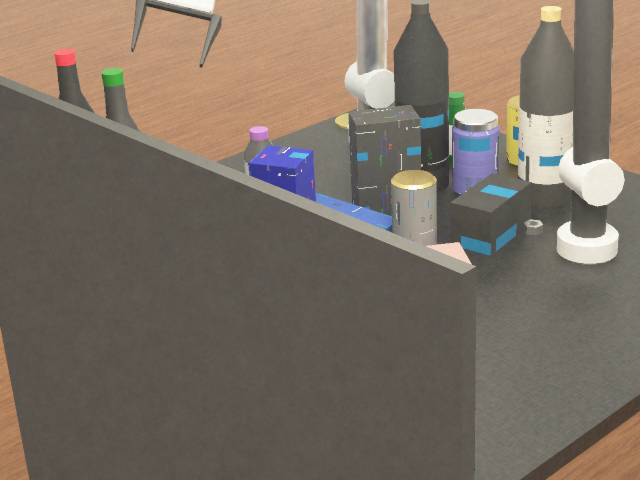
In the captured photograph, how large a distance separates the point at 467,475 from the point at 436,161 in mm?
844

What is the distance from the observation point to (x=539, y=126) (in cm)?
189.6

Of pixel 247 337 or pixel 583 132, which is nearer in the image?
pixel 247 337

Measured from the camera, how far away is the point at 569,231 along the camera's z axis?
1793 mm

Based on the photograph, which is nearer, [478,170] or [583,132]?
[583,132]

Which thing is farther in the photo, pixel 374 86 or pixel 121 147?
pixel 374 86

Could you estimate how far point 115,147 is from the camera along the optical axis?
152.4 cm

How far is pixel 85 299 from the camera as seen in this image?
5.674ft

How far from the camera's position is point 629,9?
566.7 centimetres

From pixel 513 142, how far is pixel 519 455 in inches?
32.57

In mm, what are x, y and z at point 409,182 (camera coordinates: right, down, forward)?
(129, -83, 1765)

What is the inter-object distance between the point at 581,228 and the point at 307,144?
2.110 ft

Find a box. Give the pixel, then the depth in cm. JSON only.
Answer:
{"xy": [382, 152], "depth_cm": 189.7}

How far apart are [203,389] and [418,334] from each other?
0.444 meters

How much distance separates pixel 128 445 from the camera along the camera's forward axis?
178.7cm

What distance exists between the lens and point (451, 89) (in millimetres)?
4805

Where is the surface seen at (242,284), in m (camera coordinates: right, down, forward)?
(-0.090, 0.051, 1.415)

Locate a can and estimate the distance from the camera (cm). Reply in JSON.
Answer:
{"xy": [415, 206], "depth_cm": 176.4}

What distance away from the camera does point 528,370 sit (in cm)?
152.9
